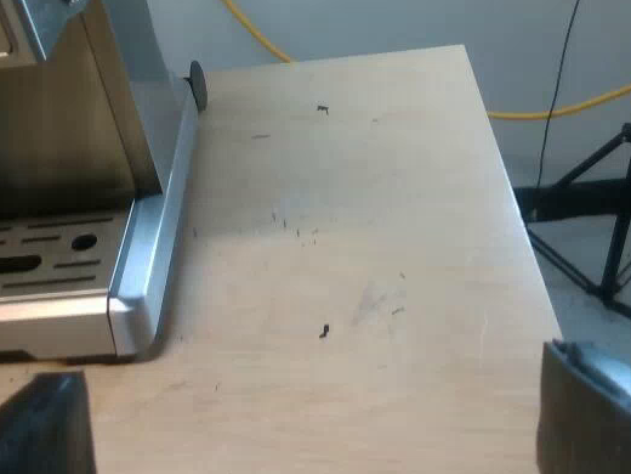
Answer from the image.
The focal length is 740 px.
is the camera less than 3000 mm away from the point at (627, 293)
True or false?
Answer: True
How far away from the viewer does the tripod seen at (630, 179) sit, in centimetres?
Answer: Roughly 131.8 cm
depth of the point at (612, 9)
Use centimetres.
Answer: Roughly 128.7 cm
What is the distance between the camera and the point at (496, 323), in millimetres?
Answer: Roughly 528 mm
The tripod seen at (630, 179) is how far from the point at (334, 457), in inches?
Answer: Roughly 41.0 in
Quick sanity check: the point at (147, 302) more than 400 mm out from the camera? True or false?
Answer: True
